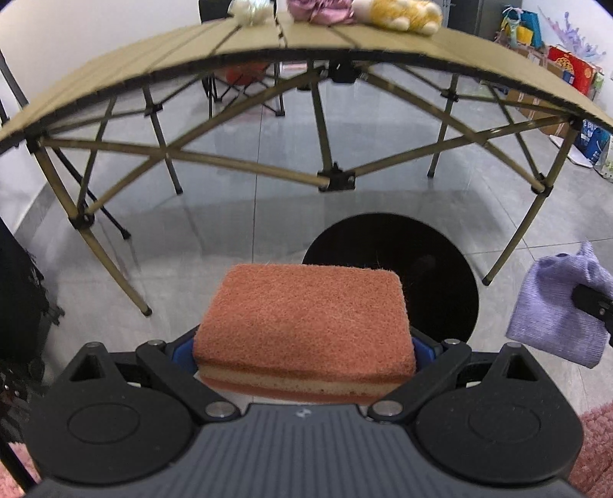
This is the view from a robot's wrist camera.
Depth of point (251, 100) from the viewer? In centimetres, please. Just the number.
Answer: 26.2
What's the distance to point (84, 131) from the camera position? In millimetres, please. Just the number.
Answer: 1296
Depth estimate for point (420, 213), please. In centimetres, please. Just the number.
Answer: 75.3
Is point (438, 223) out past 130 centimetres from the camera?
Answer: No
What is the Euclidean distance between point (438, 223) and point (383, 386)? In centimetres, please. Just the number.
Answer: 72.9
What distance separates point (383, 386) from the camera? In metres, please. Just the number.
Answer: 0.097
